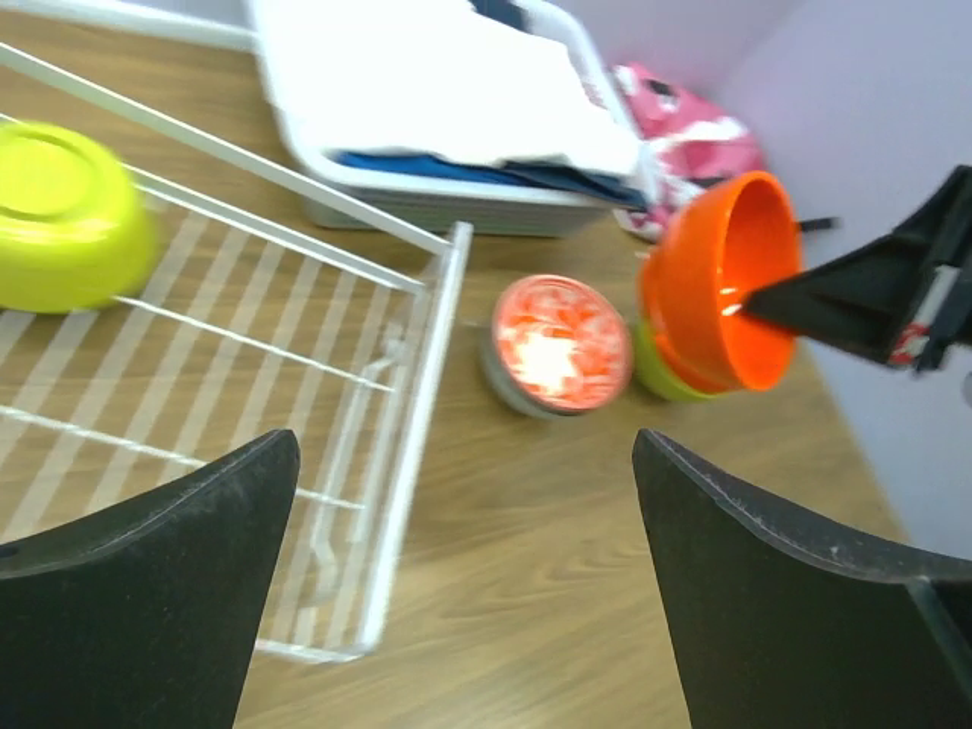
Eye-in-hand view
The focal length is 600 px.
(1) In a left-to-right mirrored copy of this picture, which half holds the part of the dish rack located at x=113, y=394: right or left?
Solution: Right
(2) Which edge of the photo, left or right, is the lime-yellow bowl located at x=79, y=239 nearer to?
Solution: Left
